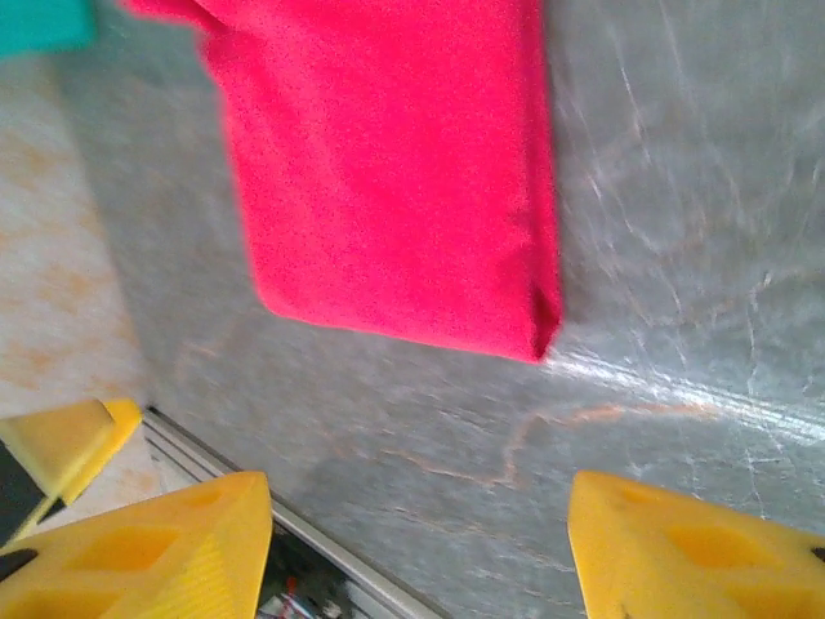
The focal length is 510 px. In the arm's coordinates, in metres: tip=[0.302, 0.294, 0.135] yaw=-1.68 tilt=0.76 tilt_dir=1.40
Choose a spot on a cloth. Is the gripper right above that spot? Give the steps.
Cloth: at (388, 121)
Spot straight below the gripper: (649, 314)
Offset right in the picture ≈ -0.101 m
Offset up in the picture ≈ 0.057 m
Picture right, in the arm's axes = (cos(yaw), sin(yaw)) = (cos(-1.68), sin(-1.68)) = (-0.109, -0.994)
Picture up, in the arm's axes = (-sin(yaw), cos(yaw)) = (0.994, -0.109)
Move = offset right * picture right + offset up * picture up = -0.101 * (-0.109, -0.994) + 0.057 * (0.994, -0.109) = (0.068, 0.094) m
New position = tip + move = (0.302, 0.294) + (0.068, 0.094) = (0.370, 0.388) m
Distance to move = sqrt(0.068^2 + 0.094^2) = 0.116 m
Lined up (within 0.02 m)? 0.116 >= 0.02, so no
